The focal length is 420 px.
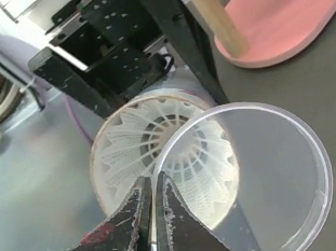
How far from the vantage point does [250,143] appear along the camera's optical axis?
18.3 centimetres

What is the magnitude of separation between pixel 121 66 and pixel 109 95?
0.087 feet

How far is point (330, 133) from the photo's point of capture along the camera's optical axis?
50.7 cm

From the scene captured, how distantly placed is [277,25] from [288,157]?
464mm

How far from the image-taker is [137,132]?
19.9 cm

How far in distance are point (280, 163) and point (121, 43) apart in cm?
18.3

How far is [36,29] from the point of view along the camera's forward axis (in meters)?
0.30

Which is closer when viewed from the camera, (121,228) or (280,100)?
(121,228)

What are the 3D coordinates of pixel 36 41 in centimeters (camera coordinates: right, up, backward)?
(-9.8, 6.2, -31.2)

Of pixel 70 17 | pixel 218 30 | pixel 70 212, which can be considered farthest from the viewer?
pixel 70 212

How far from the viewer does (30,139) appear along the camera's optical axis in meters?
0.86

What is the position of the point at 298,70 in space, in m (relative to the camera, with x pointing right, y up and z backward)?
(0.180, 0.076, -0.581)

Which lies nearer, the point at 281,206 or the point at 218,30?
the point at 281,206

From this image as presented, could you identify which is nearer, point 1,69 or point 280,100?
point 280,100

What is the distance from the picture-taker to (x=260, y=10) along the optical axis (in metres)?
0.64

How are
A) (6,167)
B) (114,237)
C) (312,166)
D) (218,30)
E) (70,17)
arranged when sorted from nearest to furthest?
(114,237)
(312,166)
(70,17)
(218,30)
(6,167)

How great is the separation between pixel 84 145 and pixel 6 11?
522 millimetres

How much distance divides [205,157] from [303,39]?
437 mm

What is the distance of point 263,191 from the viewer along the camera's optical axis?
0.601ft

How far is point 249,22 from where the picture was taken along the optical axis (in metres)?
0.64

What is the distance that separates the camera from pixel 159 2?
0.935ft

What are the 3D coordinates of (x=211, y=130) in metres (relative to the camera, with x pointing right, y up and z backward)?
(0.018, -0.002, -0.178)
